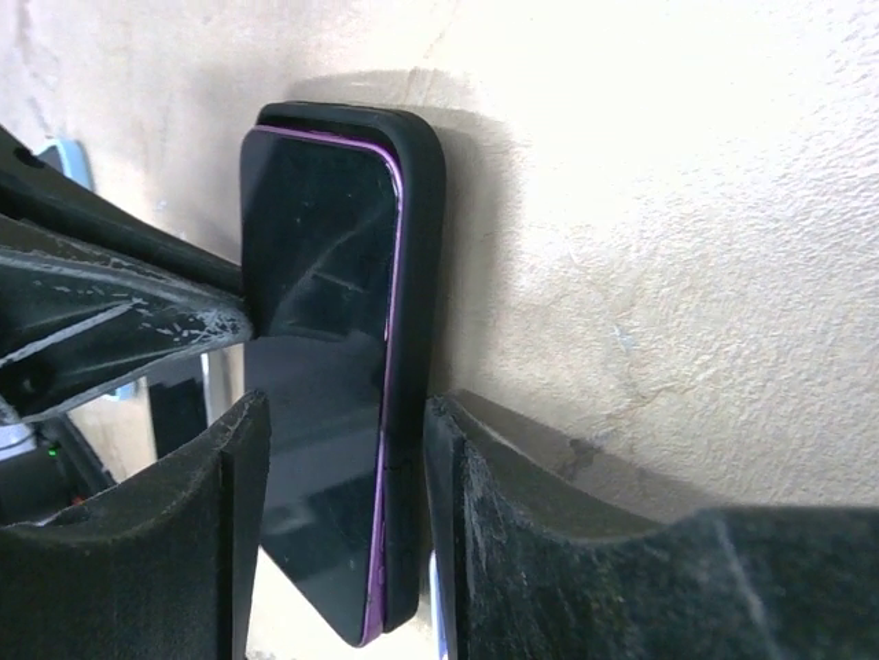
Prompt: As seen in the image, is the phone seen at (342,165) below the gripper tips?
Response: No

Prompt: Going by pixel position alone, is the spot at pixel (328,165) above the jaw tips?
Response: Yes

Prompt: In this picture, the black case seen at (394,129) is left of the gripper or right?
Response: Right

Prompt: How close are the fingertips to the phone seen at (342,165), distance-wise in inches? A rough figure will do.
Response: Around 2 inches

